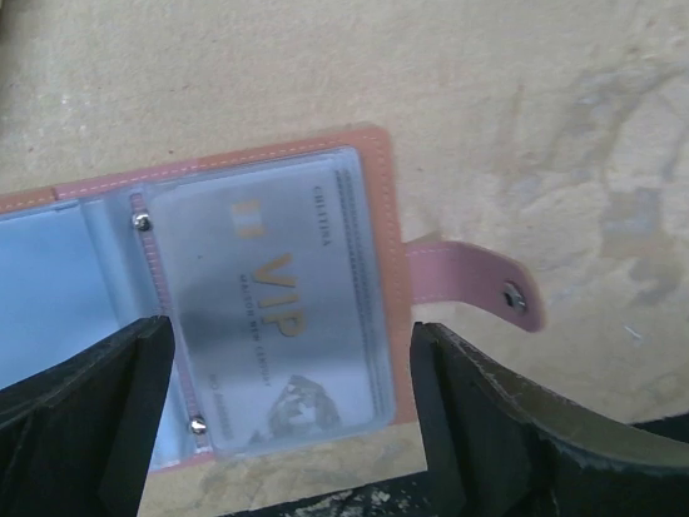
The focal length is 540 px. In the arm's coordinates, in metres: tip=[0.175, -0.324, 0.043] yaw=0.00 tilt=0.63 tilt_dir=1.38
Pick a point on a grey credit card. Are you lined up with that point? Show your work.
Grey credit card: pixel (261, 232)
Where the gripper would land if lowered vertically: (285, 308)
Gap right in the picture ≈ -0.008 m
Gap up in the picture ≈ 0.024 m
Picture right, in the arm's axes = (cos(yaw), sin(yaw)) = (cos(0.00), sin(0.00)) = (1.000, 0.000)
Picture up, in the arm's axes = (-sin(yaw), cos(yaw)) = (0.000, 1.000)
Move = gap right × picture right + gap up × picture up = -0.008 × (1.000, 0.000) + 0.024 × (0.000, 1.000) = (-0.008, 0.024) m
New position = tip + move = (0.175, -0.324) + (-0.008, 0.024) = (0.167, -0.300) m
Distance to move = √((-0.008)² + 0.024²) = 0.025 m
Lined up (within 0.02 m)? 0.025 ≥ 0.02, so no
